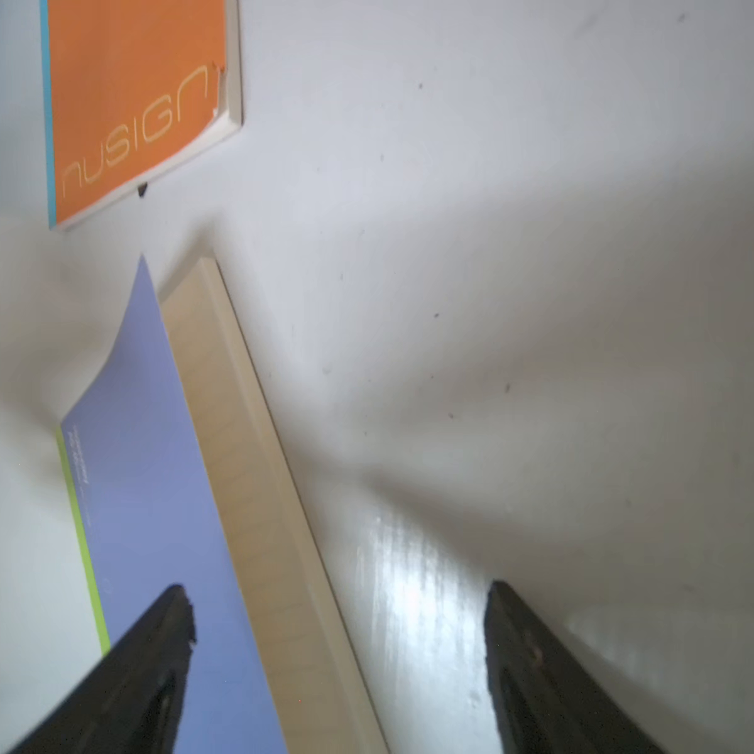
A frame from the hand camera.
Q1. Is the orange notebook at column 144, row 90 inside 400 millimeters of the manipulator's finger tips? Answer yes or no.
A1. Yes.

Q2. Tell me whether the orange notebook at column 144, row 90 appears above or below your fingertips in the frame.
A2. Above.

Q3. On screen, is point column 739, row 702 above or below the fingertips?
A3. Below.

